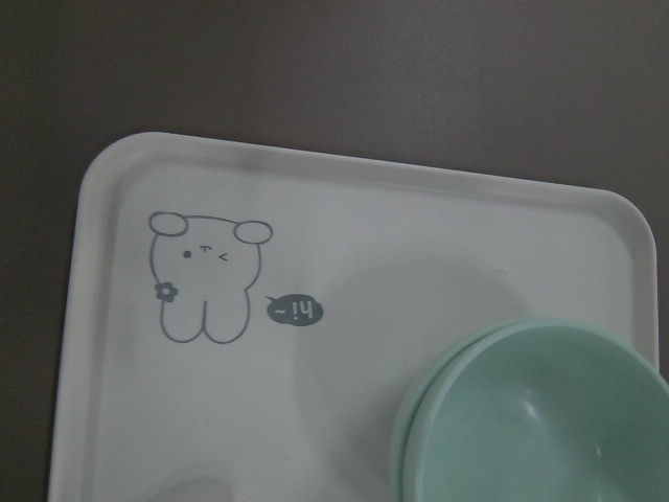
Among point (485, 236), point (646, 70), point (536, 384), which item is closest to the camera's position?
point (536, 384)

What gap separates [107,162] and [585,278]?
0.28 meters

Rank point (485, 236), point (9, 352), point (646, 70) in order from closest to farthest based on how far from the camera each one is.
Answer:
point (9, 352)
point (485, 236)
point (646, 70)

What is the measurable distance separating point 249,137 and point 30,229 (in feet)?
0.40

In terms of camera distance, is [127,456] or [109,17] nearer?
[127,456]

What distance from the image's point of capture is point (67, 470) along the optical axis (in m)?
0.23

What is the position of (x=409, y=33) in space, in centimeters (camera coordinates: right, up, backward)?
(4.5, 13.4, -29.7)

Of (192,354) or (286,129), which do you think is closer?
(192,354)

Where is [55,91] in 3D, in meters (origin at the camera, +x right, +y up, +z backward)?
(-0.148, 0.086, -0.257)

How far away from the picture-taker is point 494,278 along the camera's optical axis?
0.28 metres

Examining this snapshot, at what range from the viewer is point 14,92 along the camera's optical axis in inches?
9.94

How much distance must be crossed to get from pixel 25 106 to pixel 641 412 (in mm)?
359

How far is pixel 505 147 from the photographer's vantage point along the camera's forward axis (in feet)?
0.98

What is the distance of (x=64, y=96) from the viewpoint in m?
0.26

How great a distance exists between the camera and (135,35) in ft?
0.88

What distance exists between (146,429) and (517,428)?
0.20 meters

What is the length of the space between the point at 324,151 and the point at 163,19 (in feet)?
0.38

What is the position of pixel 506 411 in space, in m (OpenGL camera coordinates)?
(0.094, -0.087, -0.267)

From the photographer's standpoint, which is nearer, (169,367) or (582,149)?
(169,367)

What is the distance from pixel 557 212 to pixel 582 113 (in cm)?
6.9

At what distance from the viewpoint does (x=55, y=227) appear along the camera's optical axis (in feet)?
0.80

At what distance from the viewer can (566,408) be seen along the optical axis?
26.6 centimetres

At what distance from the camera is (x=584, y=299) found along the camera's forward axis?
29.2 cm
